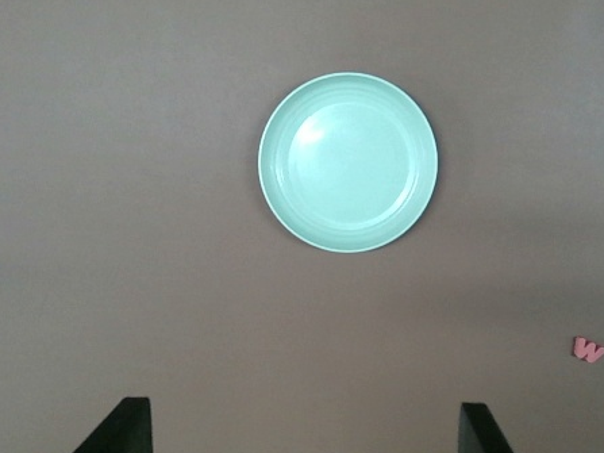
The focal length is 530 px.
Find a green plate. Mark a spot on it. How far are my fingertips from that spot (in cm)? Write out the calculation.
Where the fingertips would meet: pixel (306, 428), depth: about 16.4 cm
Green plate: pixel (349, 164), depth: about 60.5 cm
Ahead = object depth - fingertip depth = 60.5 - 16.4 = 44.1 cm
Right of the fingertips: about 2.2 cm
Down from the fingertips: about -13.8 cm
Straight-line distance = sqrt(ahead^2 + right^2 + down^2) = sqrt(44.1^2 + 2.2^2 + (-13.8)^2) = 46.3 cm
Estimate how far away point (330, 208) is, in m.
0.612
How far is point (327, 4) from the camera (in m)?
0.583
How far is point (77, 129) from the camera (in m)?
0.616
